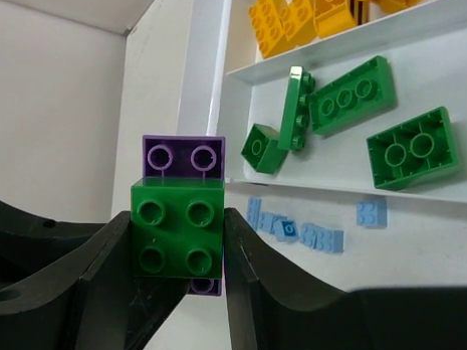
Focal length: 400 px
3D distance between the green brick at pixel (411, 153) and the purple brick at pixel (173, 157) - 14.1 cm.
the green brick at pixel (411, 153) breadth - 4.7 cm.
